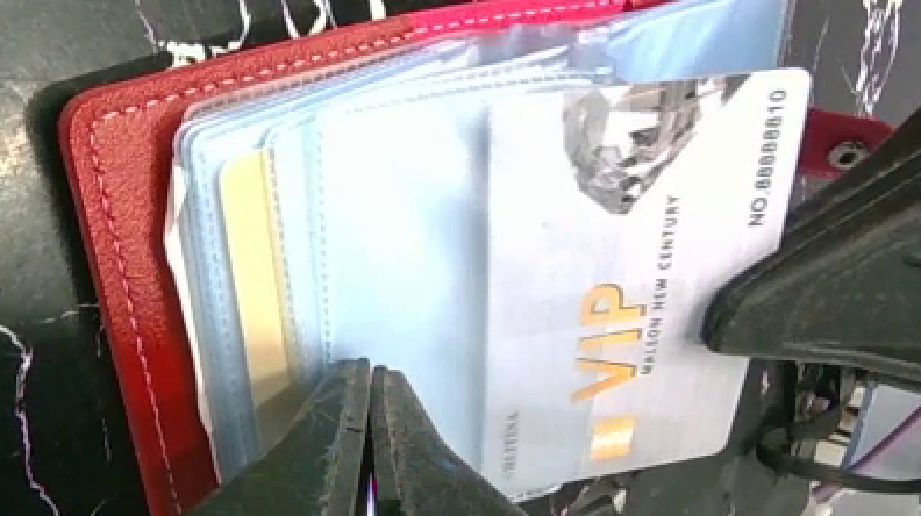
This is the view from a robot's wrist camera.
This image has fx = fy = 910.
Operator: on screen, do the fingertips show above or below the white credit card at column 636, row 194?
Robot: below
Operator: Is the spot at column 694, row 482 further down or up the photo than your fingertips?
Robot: down
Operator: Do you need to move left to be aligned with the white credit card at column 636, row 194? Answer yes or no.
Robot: no
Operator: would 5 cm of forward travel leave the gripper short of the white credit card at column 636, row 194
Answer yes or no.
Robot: no
